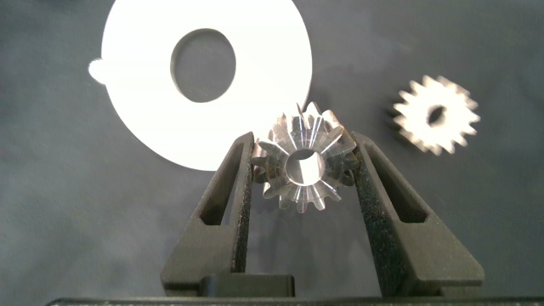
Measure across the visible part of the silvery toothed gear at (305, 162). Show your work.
Actual size ≈ 3.9 cm
Endpoints: (274, 196), (340, 125)
Size in pixels = √((340 − 274)² + (196 − 125)²) = 97 px
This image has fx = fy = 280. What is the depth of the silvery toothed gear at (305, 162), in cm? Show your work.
Distance from the camera = focal length × actual size ÷ size in pixels = 280 × 3.9 ÷ 97 = 11.3 cm
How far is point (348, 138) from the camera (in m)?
0.105
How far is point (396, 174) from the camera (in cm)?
9.2
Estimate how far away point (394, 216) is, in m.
0.077
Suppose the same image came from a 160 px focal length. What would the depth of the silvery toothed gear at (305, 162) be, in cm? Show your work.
Distance from the camera = focal length × actual size ÷ size in pixels = 160 × 3.9 ÷ 97 = 6.4 cm
